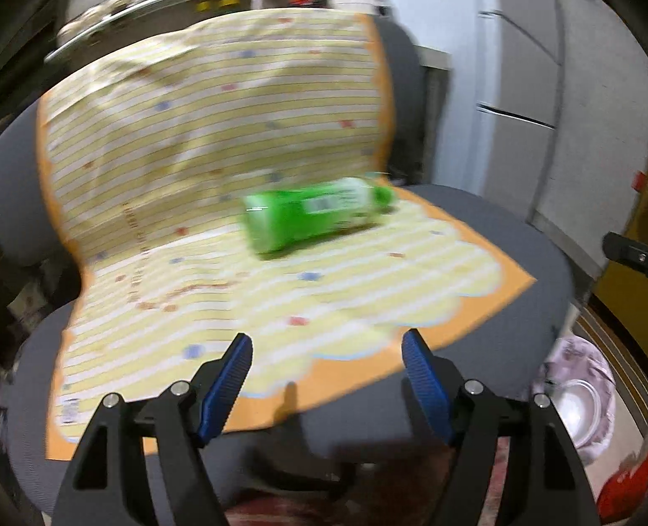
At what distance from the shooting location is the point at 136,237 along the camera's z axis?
13.24 inches

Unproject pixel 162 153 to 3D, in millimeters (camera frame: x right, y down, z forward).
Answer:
(-226, -156, 289)

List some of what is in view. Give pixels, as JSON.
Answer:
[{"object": "pink-lined trash bin", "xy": [579, 392]}]

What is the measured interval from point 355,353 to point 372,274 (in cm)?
9.7

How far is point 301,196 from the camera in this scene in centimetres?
28.1

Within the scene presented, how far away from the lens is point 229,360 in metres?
0.088

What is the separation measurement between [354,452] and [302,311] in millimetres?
125

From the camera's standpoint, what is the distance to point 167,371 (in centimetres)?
17.4

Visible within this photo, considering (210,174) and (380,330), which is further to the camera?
(210,174)

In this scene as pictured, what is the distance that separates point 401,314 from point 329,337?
2.68 inches

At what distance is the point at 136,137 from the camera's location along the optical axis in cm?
26.0

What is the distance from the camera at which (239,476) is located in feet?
0.383

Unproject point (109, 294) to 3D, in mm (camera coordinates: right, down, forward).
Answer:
(-307, 42, 274)

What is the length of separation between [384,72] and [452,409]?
0.475m

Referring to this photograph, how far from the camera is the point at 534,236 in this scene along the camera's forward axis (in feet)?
0.956

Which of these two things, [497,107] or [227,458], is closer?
[227,458]

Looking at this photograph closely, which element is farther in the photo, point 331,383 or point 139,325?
point 139,325

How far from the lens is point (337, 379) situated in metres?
0.169
